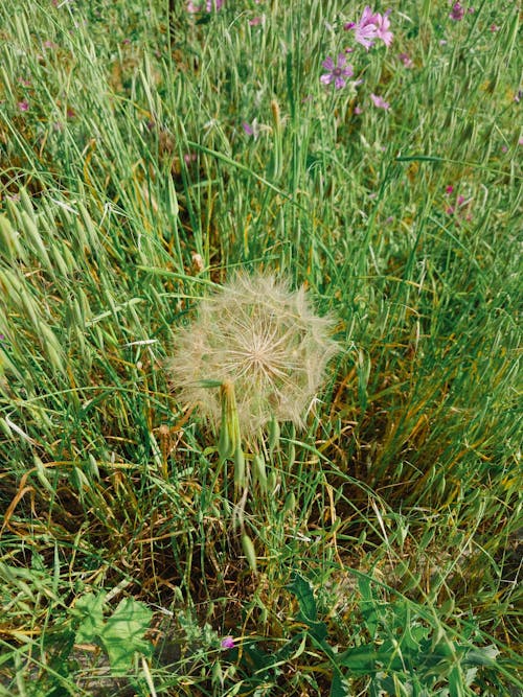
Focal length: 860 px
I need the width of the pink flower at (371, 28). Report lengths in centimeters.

3.4 cm.

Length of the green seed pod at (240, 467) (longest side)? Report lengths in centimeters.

2.2 cm.

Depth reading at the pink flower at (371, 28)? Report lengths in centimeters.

64.8 cm.

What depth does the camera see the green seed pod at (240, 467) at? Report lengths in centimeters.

43.7 cm.

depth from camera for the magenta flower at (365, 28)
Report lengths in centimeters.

64.6 cm.

